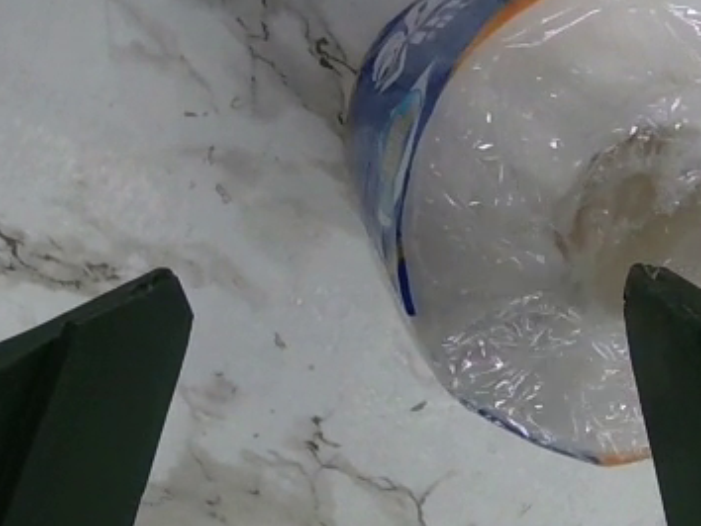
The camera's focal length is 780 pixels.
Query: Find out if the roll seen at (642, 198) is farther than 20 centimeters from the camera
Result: No.
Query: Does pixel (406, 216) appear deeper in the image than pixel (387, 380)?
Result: No.
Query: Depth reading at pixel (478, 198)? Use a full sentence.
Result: In camera coordinates, pixel (478, 198) has a depth of 13.9 centimeters.
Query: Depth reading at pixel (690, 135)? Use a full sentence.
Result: The photo places pixel (690, 135) at a depth of 13.8 centimeters.
